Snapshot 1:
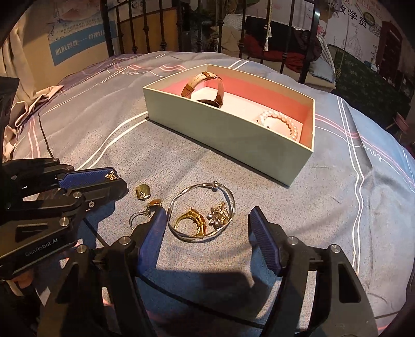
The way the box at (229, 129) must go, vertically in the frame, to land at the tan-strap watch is up.
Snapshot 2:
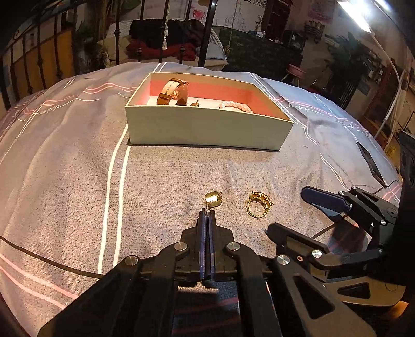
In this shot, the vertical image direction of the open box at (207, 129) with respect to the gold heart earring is up.
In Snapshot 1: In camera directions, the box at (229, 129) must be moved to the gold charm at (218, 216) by 1.2 centimeters to the left, 7.3 centimeters down and 2.3 centimeters back.
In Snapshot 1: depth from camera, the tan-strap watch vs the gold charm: farther
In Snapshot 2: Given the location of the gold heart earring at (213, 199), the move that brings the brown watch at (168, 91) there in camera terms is 5.3 centimeters to the right, 12.4 centimeters down and 3.6 centimeters back.
